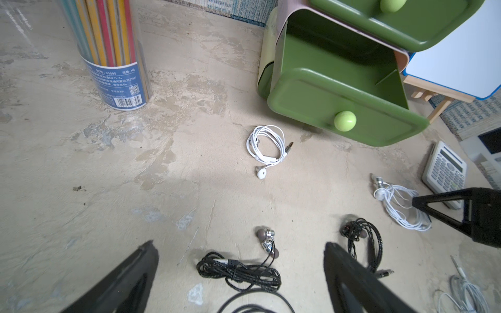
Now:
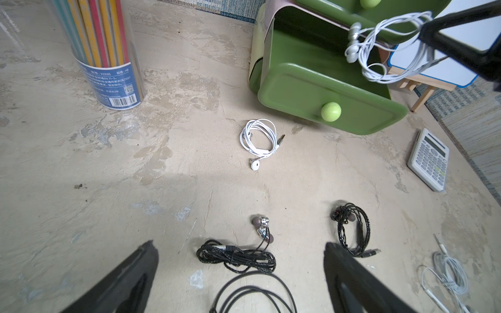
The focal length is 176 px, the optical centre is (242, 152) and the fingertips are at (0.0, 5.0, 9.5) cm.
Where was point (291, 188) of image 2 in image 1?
[299, 200]
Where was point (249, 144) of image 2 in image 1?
[255, 151]
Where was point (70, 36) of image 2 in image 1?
[76, 34]
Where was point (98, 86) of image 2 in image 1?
[103, 85]
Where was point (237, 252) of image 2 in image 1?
[240, 267]
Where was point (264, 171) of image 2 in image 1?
[271, 180]
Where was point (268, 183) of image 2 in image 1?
[274, 193]
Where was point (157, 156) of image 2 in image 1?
[160, 159]
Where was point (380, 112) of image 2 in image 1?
[398, 123]
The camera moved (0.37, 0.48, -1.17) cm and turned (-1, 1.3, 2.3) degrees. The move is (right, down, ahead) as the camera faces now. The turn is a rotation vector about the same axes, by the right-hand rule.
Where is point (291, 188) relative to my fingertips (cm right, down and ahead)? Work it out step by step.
Match in image 1: (299, 200)
Lens distortion: small
Without the rotation = (299, 200) rotated by (1, -1.3, -2.3) degrees = (296, 194)
Parallax in y = 194 - 188 = 6 px, too small to triangulate
Estimated depth: about 27.9 cm
Right of the camera: about 7.8 cm
Down from the camera: about 5.5 cm
From the fingertips = (right, down, depth) - fingertips = (7.8, 5.5, 27.9) - (0.0, 5.0, 9.5) = (7.8, 0.5, 18.4) cm
Between the fingers? no
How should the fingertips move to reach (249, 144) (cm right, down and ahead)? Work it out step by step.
Match in image 1: (255, 151)
Lens distortion: small
Without the rotation = (255, 151) rotated by (1, -1.3, -2.3) degrees = (251, 147)
Parallax in y = 147 - 144 = 3 px, too small to triangulate
Estimated depth: about 28.0 cm
Right of the camera: about 1.0 cm
Down from the camera: about -1.1 cm
From the fingertips = (right, down, depth) - fingertips = (1.0, -1.1, 28.0) - (0.0, 5.0, 9.5) = (1.0, -6.1, 18.5) cm
Between the fingers? no
